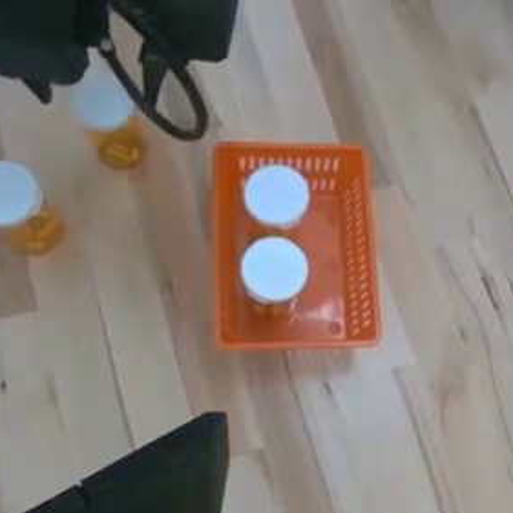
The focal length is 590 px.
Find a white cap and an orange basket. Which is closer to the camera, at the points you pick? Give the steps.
White cap: pixel (272, 267), depth: about 39.6 cm
Orange basket: pixel (335, 318), depth: about 46.2 cm
Depths: 39.6 < 46.2
Closer: white cap
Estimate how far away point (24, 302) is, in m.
0.43
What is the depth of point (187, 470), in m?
0.08
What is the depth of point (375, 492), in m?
0.44
